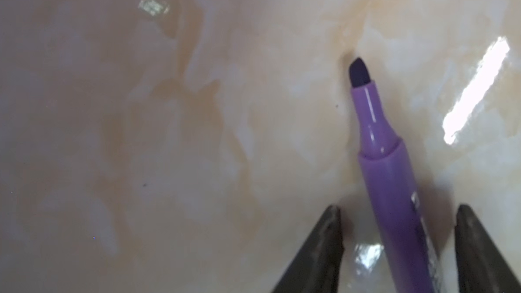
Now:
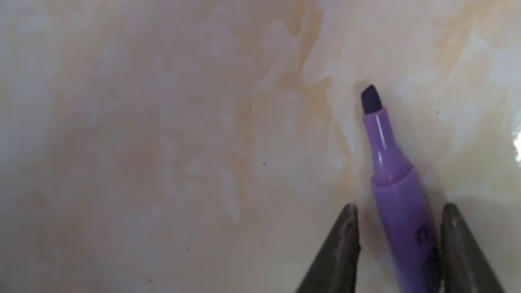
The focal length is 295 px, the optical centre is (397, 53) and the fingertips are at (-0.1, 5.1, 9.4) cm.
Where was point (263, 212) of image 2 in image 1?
[147, 238]
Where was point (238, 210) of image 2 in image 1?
[114, 241]
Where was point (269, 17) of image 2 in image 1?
[136, 18]
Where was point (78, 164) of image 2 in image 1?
out of view
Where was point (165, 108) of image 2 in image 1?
[2, 134]
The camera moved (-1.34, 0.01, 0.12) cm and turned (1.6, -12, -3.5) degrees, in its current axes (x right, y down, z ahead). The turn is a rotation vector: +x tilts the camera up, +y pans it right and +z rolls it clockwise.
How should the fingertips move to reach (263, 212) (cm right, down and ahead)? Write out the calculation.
Same point in image 1: (147, 238)
Lens distortion: small
Corrected for the turn = (147, 238) rotated by (-1.6, 12, 3.5) degrees = (226, 211)
Shift in x = 226 − 263 = -37 px
Pixels from centre = 226 − 397 = -171 px
Depth = (focal length × move right − pixels from centre × move ahead) / shift = (295 × (-1.34) − (-171) × 0.12) / (-37) = (-395.3 − (-20.52)) / (-37) = -374.78 / (-37) = 10.1 cm
Right of the camera ≈ -4.6 cm
Down from the camera ≈ 5.1 cm
Offset = (right, down, depth) − fingertips = (-4.6, 5.1, 10.1) − (-0.1, 5.1, 9.4) = (-4.5, 0.0, 0.7) cm
If I closed now, would that point be between the fingertips? maybe
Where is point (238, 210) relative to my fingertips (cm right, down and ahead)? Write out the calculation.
Same point in image 1: (114, 241)
Lens distortion: small
Corrected for the turn = (114, 241) rotated by (-1.6, 12, 3.5) degrees = (202, 209)
Shift in x = 202 − 238 = -36 px
Pixels from centre = 202 − 397 = -195 px
Depth = (focal length × move right − pixels from centre × move ahead) / shift = (295 × (-1.34) − (-195) × 0.12) / (-36) = (-395.3 − (-23.4)) / (-36) = -371.9 / (-36) = 10.3 cm
Right of the camera ≈ -5.5 cm
Down from the camera ≈ 5.1 cm
Offset = (right, down, depth) − fingertips = (-5.5, 5.1, 10.3) − (-0.1, 5.1, 9.4) = (-5.4, 0.0, 0.9) cm
If I closed now, would that point be between the fingertips? no
